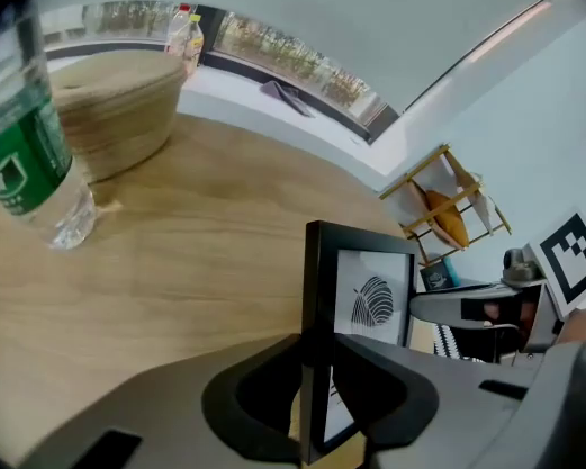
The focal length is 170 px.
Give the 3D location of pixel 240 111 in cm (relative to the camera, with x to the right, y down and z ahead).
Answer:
(-18.4, -40.8, 50.9)

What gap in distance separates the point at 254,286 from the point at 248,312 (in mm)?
28

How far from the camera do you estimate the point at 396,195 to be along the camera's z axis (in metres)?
0.907

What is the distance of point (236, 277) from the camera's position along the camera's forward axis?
0.173 meters

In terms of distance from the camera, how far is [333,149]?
2.153ft

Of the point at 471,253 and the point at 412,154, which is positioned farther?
the point at 471,253

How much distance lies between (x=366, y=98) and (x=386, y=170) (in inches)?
20.22

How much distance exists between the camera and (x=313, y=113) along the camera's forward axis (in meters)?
0.746

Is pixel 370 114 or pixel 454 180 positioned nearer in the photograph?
pixel 454 180

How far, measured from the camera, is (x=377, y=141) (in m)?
0.896

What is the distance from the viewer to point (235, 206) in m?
0.212

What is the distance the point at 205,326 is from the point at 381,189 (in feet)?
3.227

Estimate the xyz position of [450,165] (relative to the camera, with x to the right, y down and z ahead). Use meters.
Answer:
(0.805, -0.391, 0.648)

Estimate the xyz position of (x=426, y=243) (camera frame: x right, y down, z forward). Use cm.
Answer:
(123.4, 6.0, 128.8)

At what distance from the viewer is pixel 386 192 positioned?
0.870 m

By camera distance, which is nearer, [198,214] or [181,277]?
[181,277]

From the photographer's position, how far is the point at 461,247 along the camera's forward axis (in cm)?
82.8

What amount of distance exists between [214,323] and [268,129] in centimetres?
63.0

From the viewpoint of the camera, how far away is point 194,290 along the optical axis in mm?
149

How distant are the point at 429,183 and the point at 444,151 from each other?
259 mm

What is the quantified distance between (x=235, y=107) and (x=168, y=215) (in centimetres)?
51.1

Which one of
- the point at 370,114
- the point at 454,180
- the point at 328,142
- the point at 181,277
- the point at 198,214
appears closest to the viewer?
the point at 181,277

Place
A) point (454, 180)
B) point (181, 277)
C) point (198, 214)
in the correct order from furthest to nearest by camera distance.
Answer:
1. point (454, 180)
2. point (198, 214)
3. point (181, 277)
